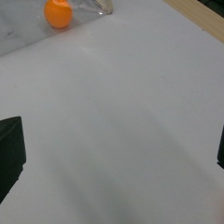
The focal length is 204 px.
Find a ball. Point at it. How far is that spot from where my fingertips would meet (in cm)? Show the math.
Where the fingertips would meet: at (120, 123), depth ≈ 11.2 cm
Ball: at (58, 14), depth ≈ 27.9 cm
Forward = object depth − fingertip depth = 27.9 − 11.2 = 16.7 cm
Right of the fingertips ≈ -7.2 cm
Down from the fingertips ≈ -14.1 cm
Distance = √(forward² + right² + down²) = √(16.7² + (-7.2)² + (-14.1)²) = 23.0 cm
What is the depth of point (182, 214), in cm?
19.1
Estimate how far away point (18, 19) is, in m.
0.308
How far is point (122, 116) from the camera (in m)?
0.238
